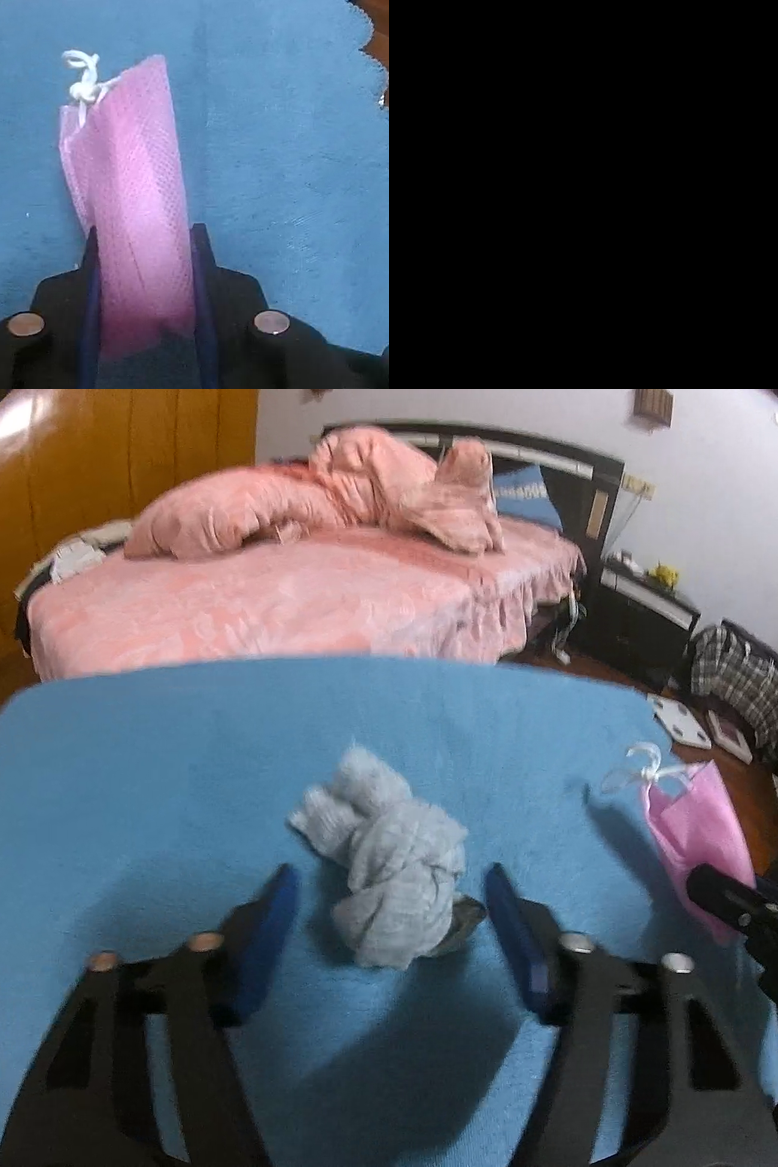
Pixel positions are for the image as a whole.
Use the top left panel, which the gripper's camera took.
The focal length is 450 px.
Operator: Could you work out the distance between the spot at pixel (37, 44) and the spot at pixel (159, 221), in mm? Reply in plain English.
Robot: The distance from the spot at pixel (37, 44) to the spot at pixel (159, 221) is 164 mm.
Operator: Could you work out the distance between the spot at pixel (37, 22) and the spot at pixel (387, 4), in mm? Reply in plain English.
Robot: The distance from the spot at pixel (37, 22) to the spot at pixel (387, 4) is 1018 mm.
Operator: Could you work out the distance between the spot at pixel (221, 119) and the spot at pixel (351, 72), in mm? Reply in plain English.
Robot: The distance from the spot at pixel (221, 119) to the spot at pixel (351, 72) is 67 mm.
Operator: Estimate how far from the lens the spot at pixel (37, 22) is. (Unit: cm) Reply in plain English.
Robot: The depth of the spot at pixel (37, 22) is 23.4 cm.
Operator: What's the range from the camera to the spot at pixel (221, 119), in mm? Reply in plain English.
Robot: In camera coordinates, the spot at pixel (221, 119) has a depth of 180 mm.
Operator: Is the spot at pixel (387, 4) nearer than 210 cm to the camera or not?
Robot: Yes
